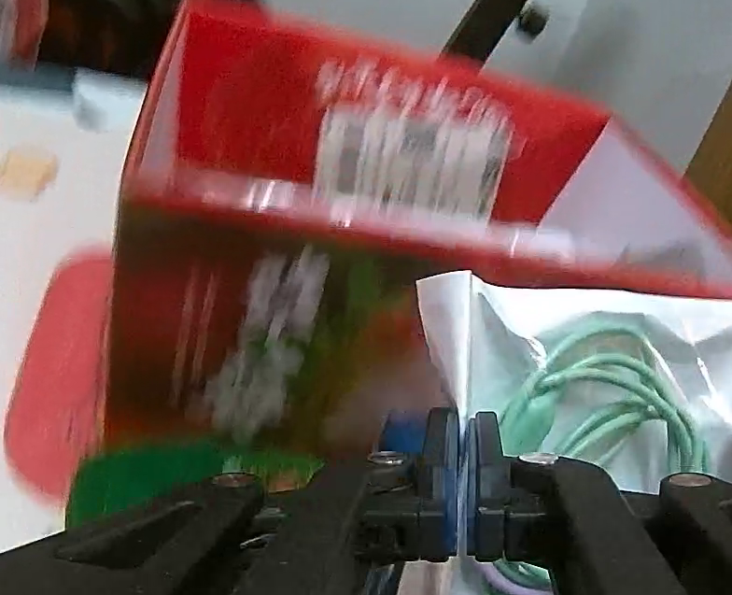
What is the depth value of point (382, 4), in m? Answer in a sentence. In camera coordinates, point (382, 4) has a depth of 1.198 m.
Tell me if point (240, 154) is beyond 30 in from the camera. No
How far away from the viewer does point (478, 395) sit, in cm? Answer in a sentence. From the viewpoint of this photo, point (478, 395) is 16.4 cm away.
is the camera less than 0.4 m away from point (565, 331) Yes
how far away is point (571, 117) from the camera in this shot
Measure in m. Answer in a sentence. The range from the camera to point (571, 117) is 0.460 m.
